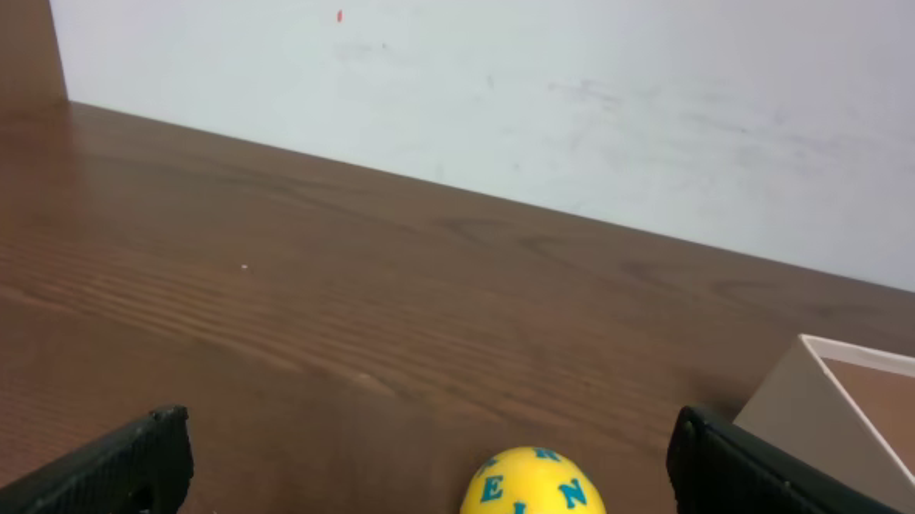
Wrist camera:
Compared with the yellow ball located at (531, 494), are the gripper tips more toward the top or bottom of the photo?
Top.

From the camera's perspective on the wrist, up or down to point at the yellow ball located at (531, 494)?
Down.

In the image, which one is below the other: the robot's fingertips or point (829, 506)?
Point (829, 506).

